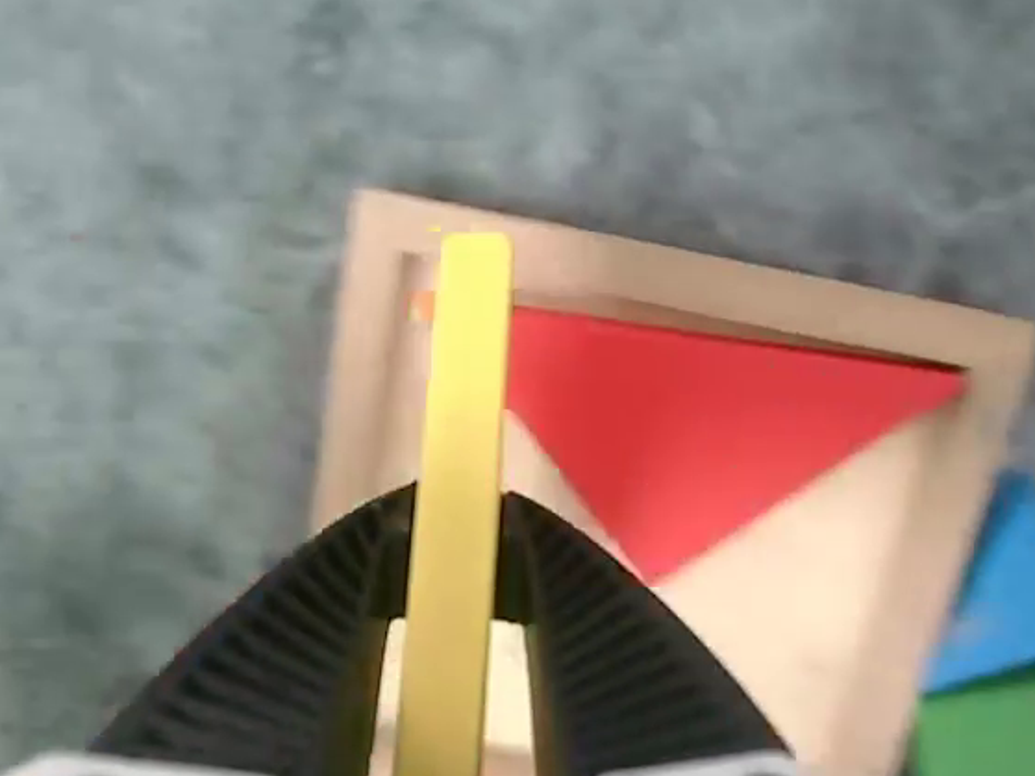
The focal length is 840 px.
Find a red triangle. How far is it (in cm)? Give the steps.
Pixel: (687, 434)
Edge pixels: (711, 545), (739, 340)
Size in pixels = sqrt((739 - 711)^2 + (545 - 340)^2) = 207 px
True size ≈ 4.0 cm
Depth = focal length * true size / size in pixels = 840 * 4.0 / 207 = 16.2 cm
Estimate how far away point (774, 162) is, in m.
0.149
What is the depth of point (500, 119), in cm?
15.2
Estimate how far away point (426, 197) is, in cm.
15.6
